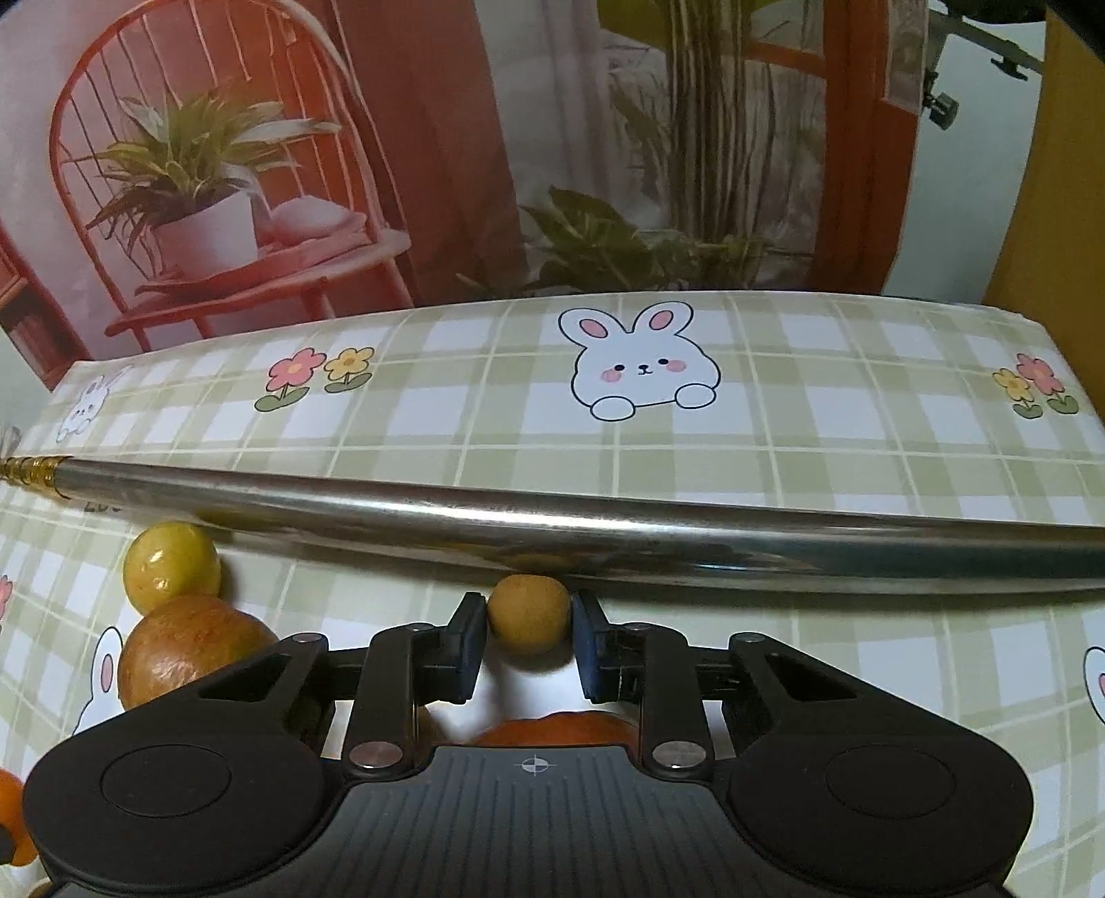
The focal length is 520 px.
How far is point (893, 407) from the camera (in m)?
0.207
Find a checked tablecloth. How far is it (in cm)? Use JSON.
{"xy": [483, 387], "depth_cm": 25.6}
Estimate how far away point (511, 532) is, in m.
0.173
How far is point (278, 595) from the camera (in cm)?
20.0
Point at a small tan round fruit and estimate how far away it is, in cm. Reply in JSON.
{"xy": [528, 614], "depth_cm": 13.7}
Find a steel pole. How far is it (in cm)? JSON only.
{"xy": [552, 528], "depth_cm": 16.9}
